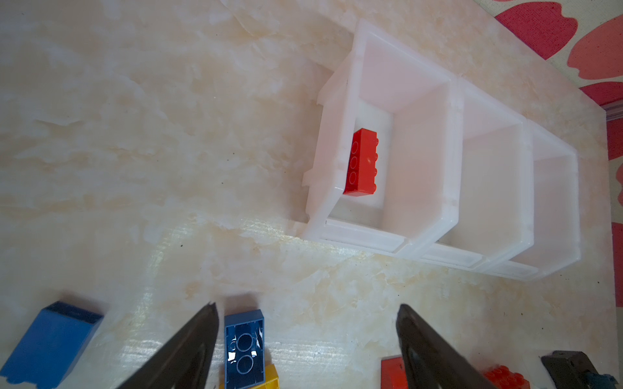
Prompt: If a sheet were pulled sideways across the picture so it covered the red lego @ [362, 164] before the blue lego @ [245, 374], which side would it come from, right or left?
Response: Right

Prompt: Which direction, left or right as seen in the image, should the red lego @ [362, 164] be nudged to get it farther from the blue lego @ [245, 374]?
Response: Right

